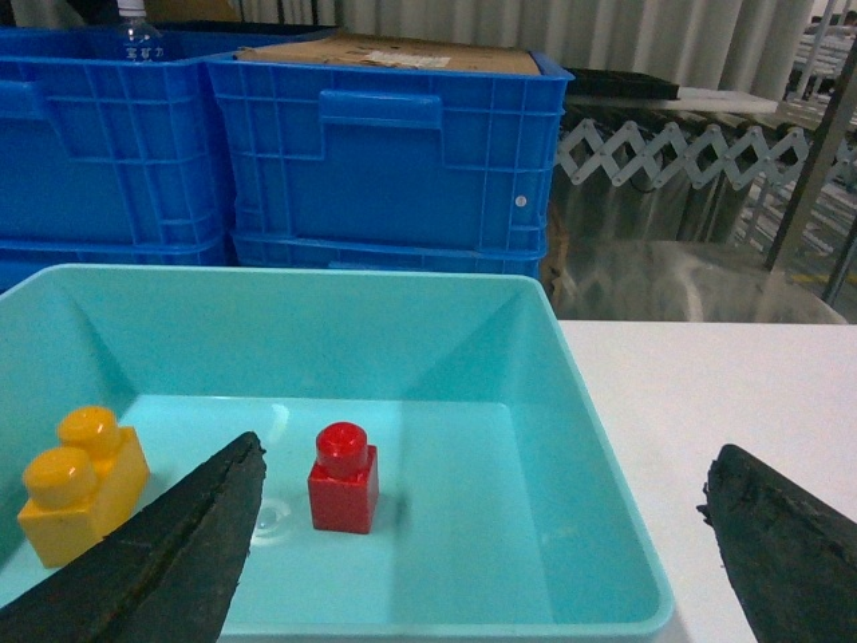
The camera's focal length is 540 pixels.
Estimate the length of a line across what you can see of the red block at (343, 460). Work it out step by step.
True span ~ 6.0 cm
Edges: (343, 422), (343, 531)
Span in the image = 531 - 422 = 109 px
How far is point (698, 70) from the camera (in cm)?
171.5
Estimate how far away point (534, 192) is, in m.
0.497
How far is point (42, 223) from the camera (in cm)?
49.1
